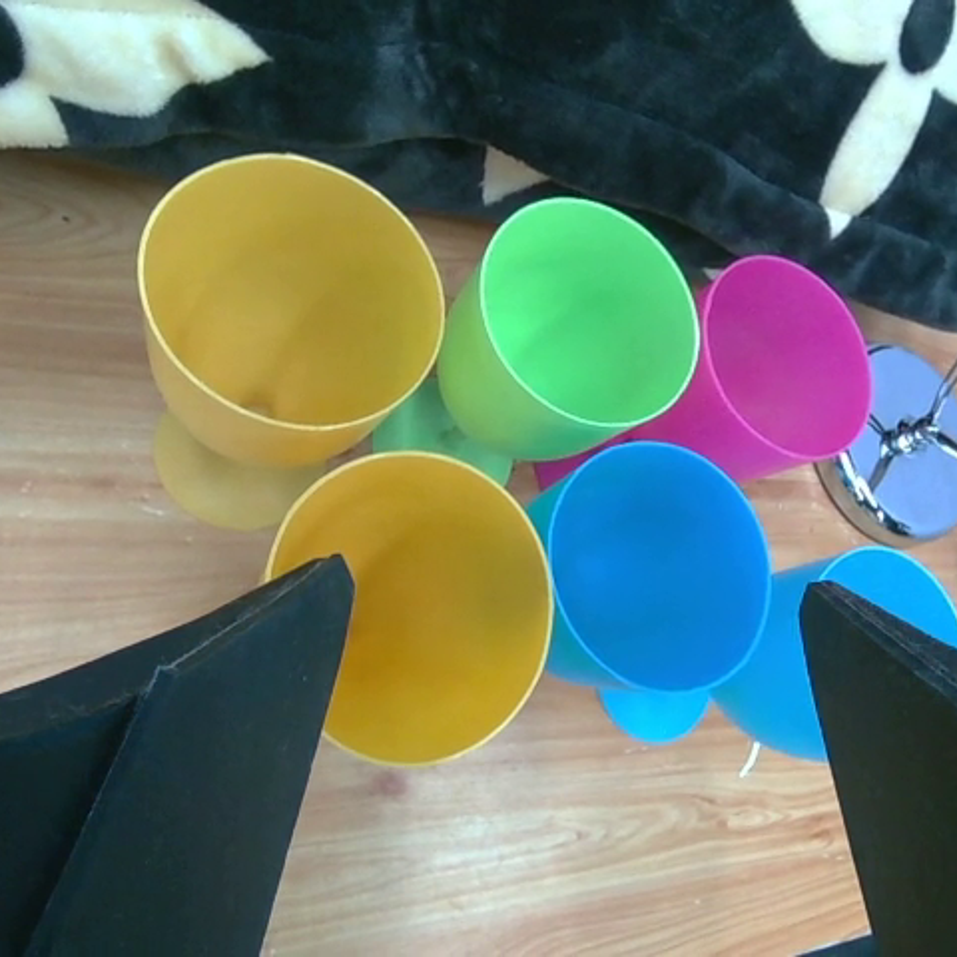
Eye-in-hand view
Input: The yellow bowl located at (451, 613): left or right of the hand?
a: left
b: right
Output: a
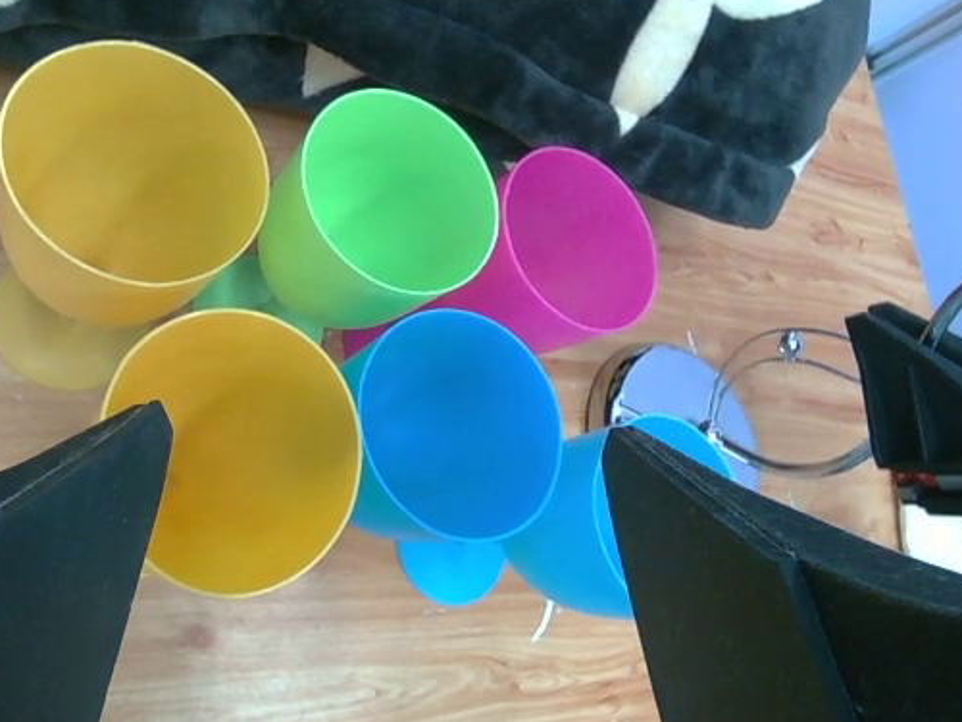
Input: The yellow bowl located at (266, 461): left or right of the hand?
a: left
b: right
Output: a
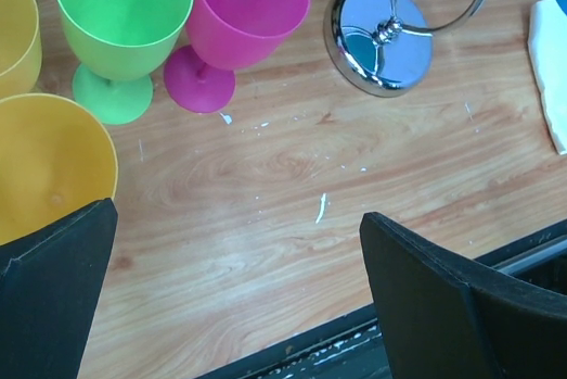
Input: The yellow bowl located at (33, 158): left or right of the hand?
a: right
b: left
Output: b
